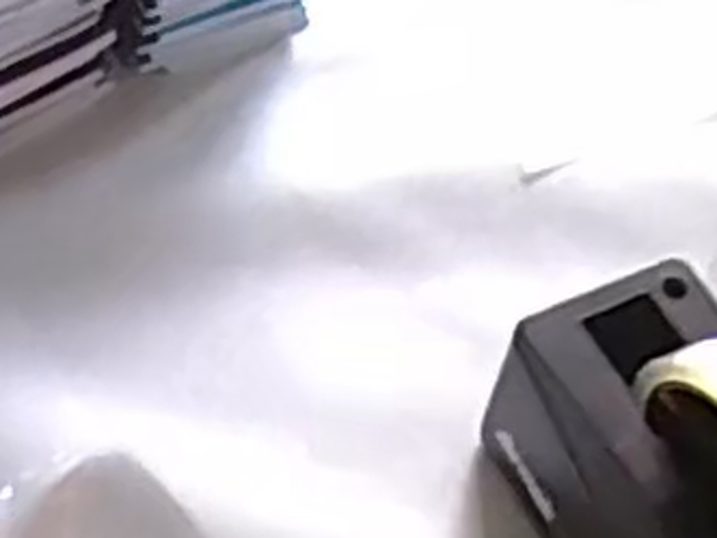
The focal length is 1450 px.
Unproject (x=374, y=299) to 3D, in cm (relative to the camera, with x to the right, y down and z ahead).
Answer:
(0.7, 1.3, 64.8)

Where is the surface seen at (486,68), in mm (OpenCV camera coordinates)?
(66, -104, 761)

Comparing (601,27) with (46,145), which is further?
(601,27)

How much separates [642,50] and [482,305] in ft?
0.685

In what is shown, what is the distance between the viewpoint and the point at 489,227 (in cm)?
67.4

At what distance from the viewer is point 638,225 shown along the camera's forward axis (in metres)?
0.689

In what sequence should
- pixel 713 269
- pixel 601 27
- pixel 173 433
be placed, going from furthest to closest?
pixel 601 27
pixel 713 269
pixel 173 433

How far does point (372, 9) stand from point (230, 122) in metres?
0.117

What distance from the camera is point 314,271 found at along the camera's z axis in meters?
0.657

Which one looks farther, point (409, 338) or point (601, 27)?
point (601, 27)

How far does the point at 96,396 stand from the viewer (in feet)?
2.043

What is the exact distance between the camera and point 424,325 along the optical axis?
2.108ft

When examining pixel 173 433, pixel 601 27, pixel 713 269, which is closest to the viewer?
pixel 173 433

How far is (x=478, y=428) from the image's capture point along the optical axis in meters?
0.620

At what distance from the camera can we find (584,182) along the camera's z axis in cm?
69.6

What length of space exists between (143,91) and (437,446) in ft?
0.775

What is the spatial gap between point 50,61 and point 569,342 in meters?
0.286

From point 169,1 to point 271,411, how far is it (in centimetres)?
21.6

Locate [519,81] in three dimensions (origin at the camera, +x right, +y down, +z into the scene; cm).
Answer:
(8.2, -9.7, 75.7)

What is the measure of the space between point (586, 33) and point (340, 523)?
1.077 feet

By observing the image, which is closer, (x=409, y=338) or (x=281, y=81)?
(x=409, y=338)

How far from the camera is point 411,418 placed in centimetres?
62.1

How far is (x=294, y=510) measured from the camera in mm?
596
